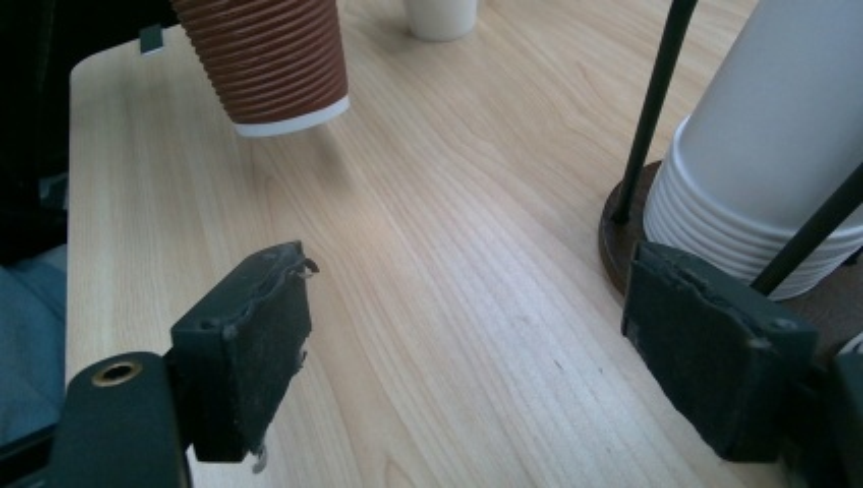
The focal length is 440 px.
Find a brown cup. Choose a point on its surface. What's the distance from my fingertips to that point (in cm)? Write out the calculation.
Where the fingertips would meet: pixel (464, 277), depth ≈ 11.2 cm
Brown cup: pixel (269, 62), depth ≈ 19.2 cm
Ahead = object depth - fingertip depth = 19.2 - 11.2 = 8.0 cm
Right of the fingertips ≈ -7.9 cm
Down from the fingertips ≈ -8.8 cm
Total distance = √(ahead² + right² + down²) = √(8.0² + (-7.9)² + (-8.8)²) = 14.3 cm
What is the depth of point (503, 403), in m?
0.181
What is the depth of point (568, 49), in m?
0.319
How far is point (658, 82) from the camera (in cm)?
15.0
